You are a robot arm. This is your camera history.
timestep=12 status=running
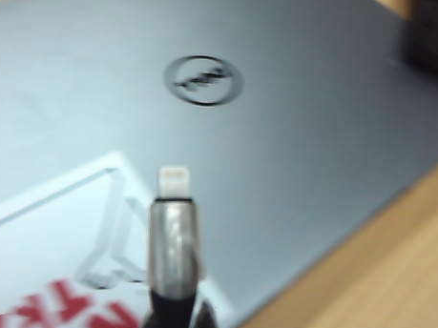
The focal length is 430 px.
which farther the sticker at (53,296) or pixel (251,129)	pixel (251,129)
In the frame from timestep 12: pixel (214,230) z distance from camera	18.7 cm
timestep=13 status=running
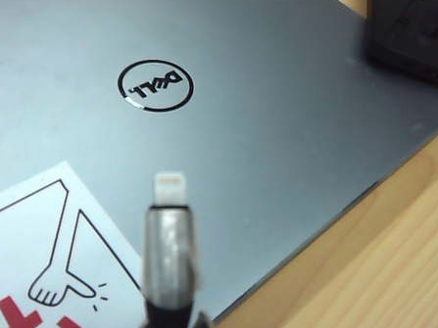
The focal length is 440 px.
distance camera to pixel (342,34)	29.4 cm
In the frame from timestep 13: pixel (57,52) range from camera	24.2 cm
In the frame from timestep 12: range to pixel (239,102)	23.4 cm
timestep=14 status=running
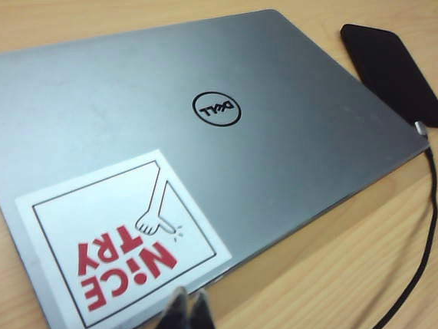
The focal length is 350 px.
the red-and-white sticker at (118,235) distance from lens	19.8 cm
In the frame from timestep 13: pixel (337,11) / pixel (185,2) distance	10.7 cm
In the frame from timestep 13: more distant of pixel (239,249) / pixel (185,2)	pixel (185,2)
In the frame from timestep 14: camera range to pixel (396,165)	28.8 cm
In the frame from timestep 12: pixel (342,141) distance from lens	22.8 cm
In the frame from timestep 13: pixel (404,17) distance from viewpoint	30.2 cm
